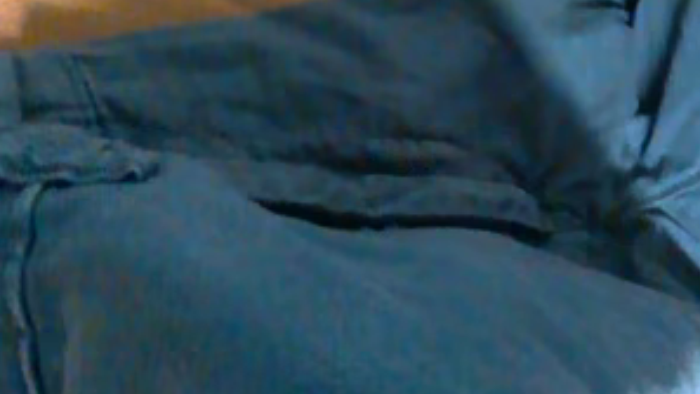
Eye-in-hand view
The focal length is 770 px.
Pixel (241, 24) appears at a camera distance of 0.279 m.
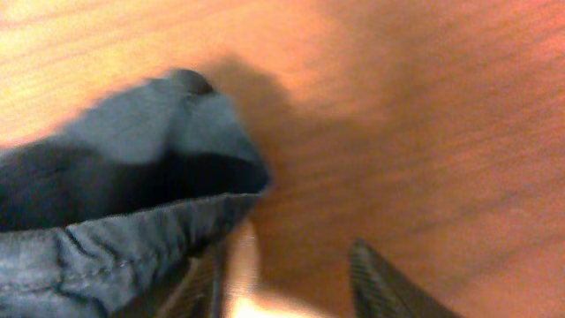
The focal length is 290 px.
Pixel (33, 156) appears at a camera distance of 0.146 m.
